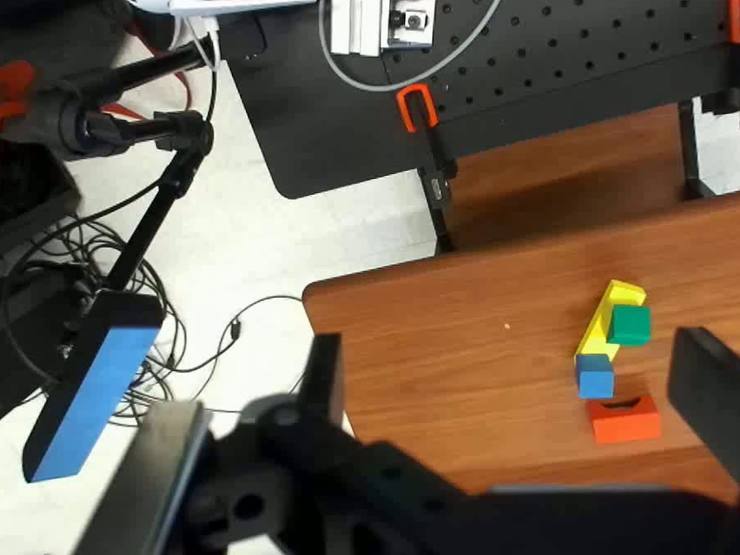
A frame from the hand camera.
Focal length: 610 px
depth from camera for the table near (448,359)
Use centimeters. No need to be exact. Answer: 62
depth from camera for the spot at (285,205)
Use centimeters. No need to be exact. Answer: 149
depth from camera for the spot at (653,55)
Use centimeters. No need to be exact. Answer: 49
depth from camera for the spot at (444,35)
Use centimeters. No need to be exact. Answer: 52
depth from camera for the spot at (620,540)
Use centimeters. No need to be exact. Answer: 8
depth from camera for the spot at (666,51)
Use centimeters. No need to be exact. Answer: 49
